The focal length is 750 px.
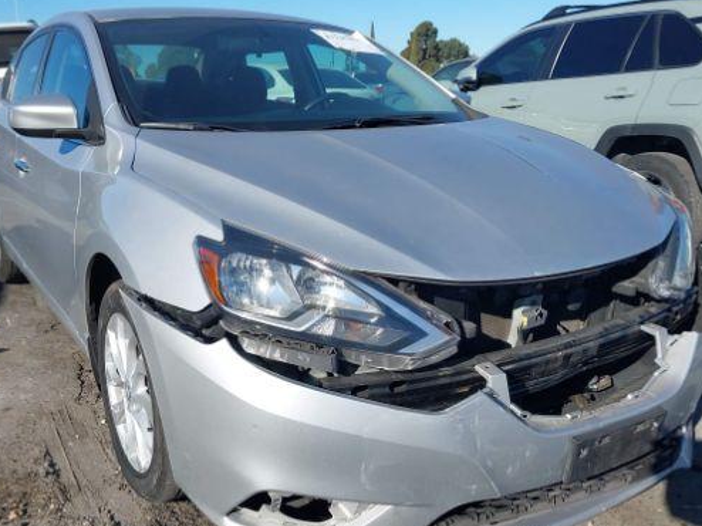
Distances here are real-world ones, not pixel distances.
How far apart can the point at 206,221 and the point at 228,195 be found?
0.43 feet

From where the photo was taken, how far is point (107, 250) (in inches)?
92.9

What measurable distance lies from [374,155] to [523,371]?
0.92m

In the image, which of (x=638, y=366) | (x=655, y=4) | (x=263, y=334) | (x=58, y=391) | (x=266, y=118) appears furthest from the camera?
(x=655, y=4)

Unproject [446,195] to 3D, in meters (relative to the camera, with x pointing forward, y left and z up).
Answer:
(2.25, -0.29, 0.20)

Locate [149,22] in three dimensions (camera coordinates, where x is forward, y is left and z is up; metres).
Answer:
(3.30, 0.90, 1.07)

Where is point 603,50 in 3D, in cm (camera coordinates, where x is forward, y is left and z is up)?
(581, -193, 163)

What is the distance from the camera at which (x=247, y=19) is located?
11.8 ft

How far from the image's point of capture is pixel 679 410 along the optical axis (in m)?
2.22

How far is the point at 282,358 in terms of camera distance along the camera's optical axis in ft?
5.89

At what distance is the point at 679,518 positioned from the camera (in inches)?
101

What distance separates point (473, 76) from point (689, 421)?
381 cm

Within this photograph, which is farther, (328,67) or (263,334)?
(328,67)

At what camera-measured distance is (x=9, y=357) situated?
148 inches

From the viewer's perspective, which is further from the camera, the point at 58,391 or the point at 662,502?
the point at 58,391

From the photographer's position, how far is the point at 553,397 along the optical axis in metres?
2.13

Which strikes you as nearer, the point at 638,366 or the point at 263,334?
the point at 263,334

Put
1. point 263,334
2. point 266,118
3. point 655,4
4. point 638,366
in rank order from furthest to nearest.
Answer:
point 655,4 → point 266,118 → point 638,366 → point 263,334

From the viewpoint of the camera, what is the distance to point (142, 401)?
2.31 meters

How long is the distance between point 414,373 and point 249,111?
4.84ft

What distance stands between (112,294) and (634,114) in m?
4.31

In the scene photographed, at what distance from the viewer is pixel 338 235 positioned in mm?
1949

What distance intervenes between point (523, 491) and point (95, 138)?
6.14 ft
